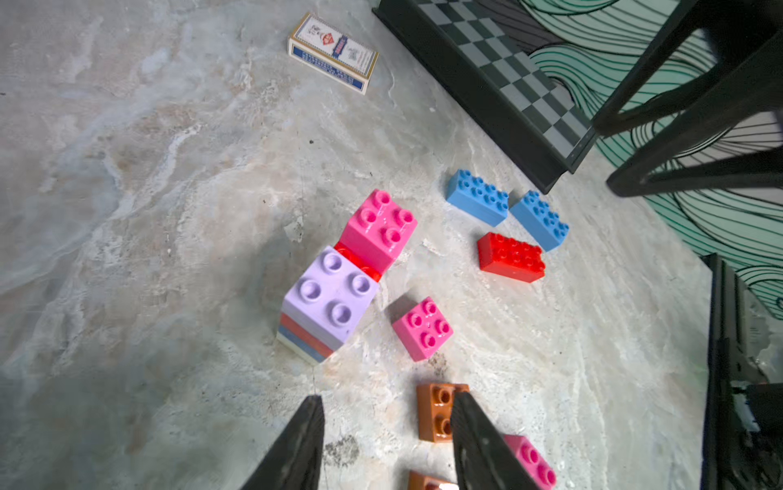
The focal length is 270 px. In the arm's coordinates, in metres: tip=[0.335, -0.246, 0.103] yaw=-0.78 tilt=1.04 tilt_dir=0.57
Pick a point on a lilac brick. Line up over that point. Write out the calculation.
Lilac brick: pixel (327, 300)
Going straight down, the gripper lands at: (334, 412)
Offset right in the picture ≈ -0.022 m
Offset up in the picture ≈ 0.038 m
Picture right, in the arm's axes = (cos(yaw), sin(yaw)) = (cos(-0.78), sin(-0.78)) = (0.711, -0.703)
Picture up, in the arm's axes = (-sin(yaw), cos(yaw)) = (0.703, 0.711)
Move = offset right × picture right + offset up × picture up = -0.022 × (0.711, -0.703) + 0.038 × (0.703, 0.711) = (0.011, 0.042) m
Goal = tip + move = (0.335, -0.246) + (0.011, 0.042) = (0.346, -0.204) m
Length of the move = √(0.011² + 0.042²) = 0.043 m
Lined up to begin with (within 0.02 m)? 0.043 ≥ 0.02, so no
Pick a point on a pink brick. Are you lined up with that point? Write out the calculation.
Pink brick: pixel (381, 225)
Going straight down, the gripper lands at: (334, 412)
Offset right in the picture ≈ 0.003 m
Offset up in the picture ≈ 0.080 m
Picture right, in the arm's axes = (cos(yaw), sin(yaw)) = (cos(-0.78), sin(-0.78)) = (0.711, -0.703)
Picture up, in the arm's axes = (-sin(yaw), cos(yaw)) = (0.703, 0.711)
Move = offset right × picture right + offset up × picture up = 0.003 × (0.711, -0.703) + 0.080 × (0.703, 0.711) = (0.058, 0.055) m
Goal = tip + move = (0.335, -0.246) + (0.058, 0.055) = (0.393, -0.191) m
Length of the move = √(0.058² + 0.055²) = 0.080 m
Lined up (within 0.02 m)? 0.080 ≥ 0.02, so no
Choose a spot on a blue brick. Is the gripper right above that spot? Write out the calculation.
Blue brick: pixel (471, 194)
Going straight down, the gripper lands at: (334, 412)
Offset right in the picture ≈ 0.120 m
Offset up in the picture ≈ 0.182 m
Picture right, in the arm's axes = (cos(yaw), sin(yaw)) = (cos(-0.78), sin(-0.78)) = (0.711, -0.703)
Picture up, in the arm's axes = (-sin(yaw), cos(yaw)) = (0.703, 0.711)
Move = offset right × picture right + offset up × picture up = 0.120 × (0.711, -0.703) + 0.182 × (0.703, 0.711) = (0.213, 0.045) m
Goal = tip + move = (0.335, -0.246) + (0.213, 0.045) = (0.548, -0.201) m
Length of the move = √(0.213² + 0.045²) = 0.218 m
Lined up (within 0.02 m)? 0.218 ≥ 0.02, so no
